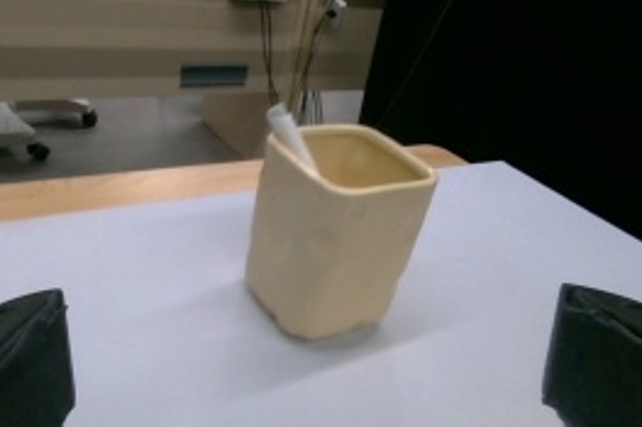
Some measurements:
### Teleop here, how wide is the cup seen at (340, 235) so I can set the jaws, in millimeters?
95

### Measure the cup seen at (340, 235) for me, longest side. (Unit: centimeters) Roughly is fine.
14

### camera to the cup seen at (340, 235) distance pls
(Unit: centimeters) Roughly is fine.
28

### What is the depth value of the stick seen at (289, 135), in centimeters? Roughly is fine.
30

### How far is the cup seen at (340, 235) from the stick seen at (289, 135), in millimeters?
69

